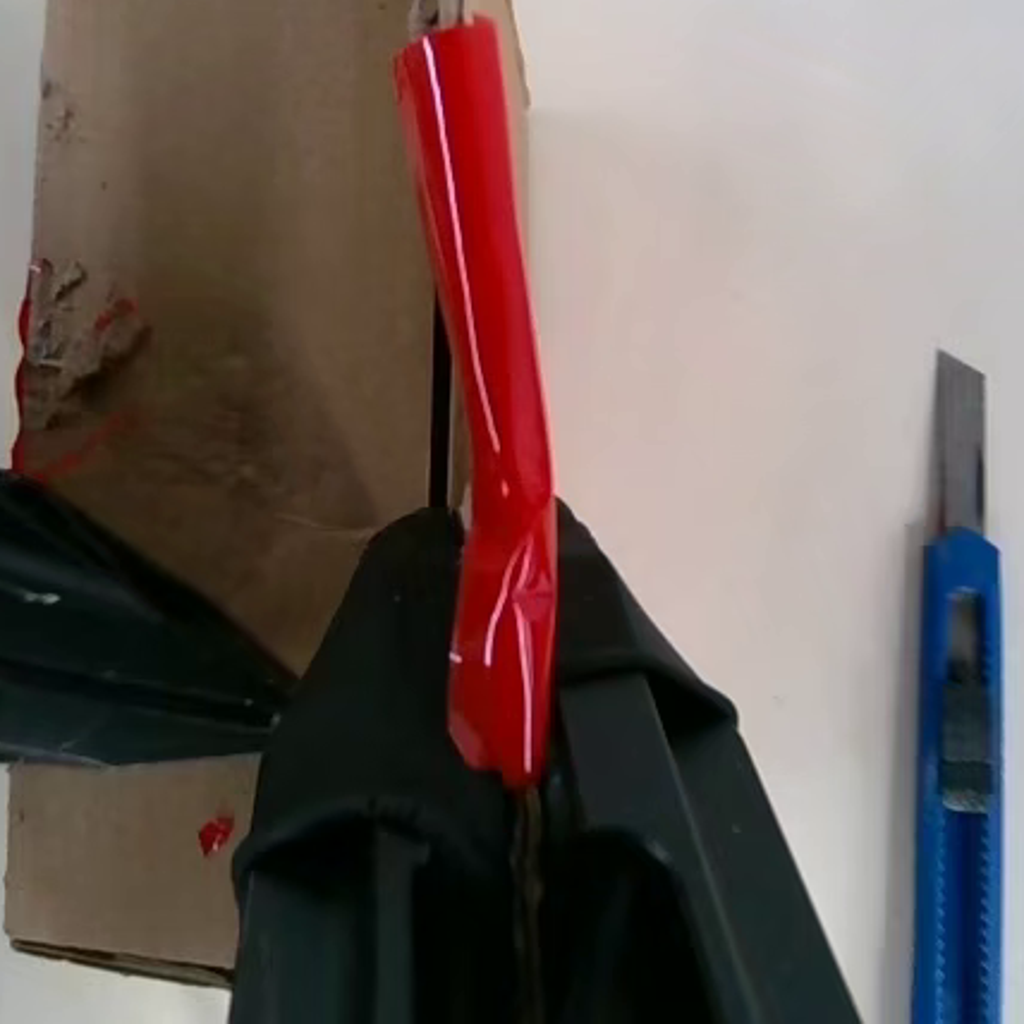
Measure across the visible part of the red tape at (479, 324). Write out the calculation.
True size: about 5.0 cm
Opposite edges: (455, 24), (517, 787)
Size in the image = sqrt((517 - 455)^2 + (787 - 24)^2) = 766 px
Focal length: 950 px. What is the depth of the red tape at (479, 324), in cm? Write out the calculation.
Distance = focal length * true size / size in the image = 950 * 5.0 / 766 = 6.2 cm
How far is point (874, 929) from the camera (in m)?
0.190
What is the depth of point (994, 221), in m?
0.205
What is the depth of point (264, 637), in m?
0.107
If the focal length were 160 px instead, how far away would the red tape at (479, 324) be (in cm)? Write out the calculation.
Distance = focal length * true size / size in the image = 160 * 5.0 / 766 = 1.0 cm
